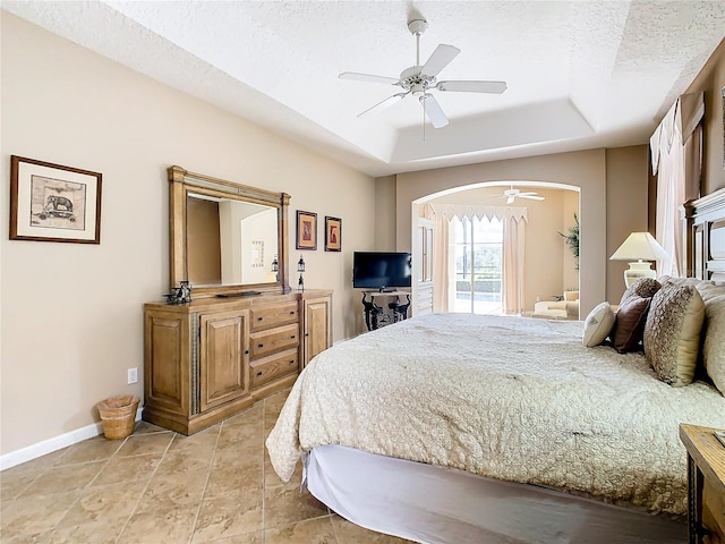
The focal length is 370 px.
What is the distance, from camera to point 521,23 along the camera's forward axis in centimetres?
261

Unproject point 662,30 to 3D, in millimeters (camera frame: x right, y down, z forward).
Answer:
(1704, -1376, 2119)

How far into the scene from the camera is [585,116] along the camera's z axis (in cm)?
383

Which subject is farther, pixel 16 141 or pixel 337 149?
pixel 337 149

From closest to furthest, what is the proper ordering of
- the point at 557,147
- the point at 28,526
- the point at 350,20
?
1. the point at 28,526
2. the point at 350,20
3. the point at 557,147

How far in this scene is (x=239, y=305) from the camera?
2998mm

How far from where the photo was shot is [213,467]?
221 centimetres

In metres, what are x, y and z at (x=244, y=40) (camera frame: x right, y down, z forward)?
(-0.86, -1.68, 2.70)

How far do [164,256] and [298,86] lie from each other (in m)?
1.86

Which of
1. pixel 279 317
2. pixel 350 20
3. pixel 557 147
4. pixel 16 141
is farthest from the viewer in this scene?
pixel 557 147

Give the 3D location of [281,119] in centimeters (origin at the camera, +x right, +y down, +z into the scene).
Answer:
(-79, -148, 363)

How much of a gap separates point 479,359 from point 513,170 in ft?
12.7

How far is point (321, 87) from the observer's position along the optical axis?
3.51 metres

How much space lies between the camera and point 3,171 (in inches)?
84.0

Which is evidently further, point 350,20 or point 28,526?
point 350,20

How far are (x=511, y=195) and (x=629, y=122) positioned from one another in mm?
2860

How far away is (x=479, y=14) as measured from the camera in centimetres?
251

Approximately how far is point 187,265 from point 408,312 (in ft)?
11.3

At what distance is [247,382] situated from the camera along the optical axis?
3084 millimetres

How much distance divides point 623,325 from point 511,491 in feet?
3.39

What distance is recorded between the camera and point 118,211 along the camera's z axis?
2.69 metres

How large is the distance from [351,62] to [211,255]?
2056 millimetres
